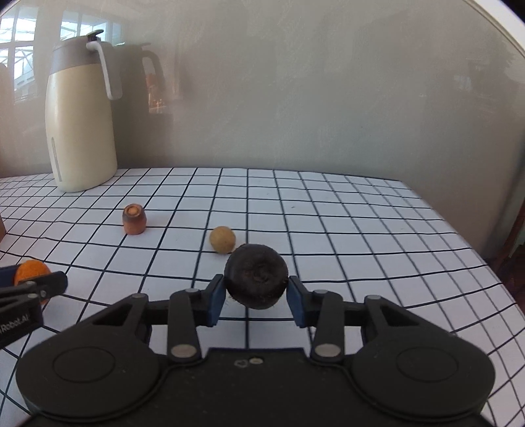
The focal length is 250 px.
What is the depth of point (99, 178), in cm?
35.4
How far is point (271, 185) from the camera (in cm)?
38.7
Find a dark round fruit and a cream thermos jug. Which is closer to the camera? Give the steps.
Dark round fruit: pixel (256, 272), depth ≈ 13.8 cm
Cream thermos jug: pixel (84, 76), depth ≈ 26.0 cm
Compare the depths: 13.8 < 26.0
Closer: dark round fruit
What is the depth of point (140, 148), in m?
0.443
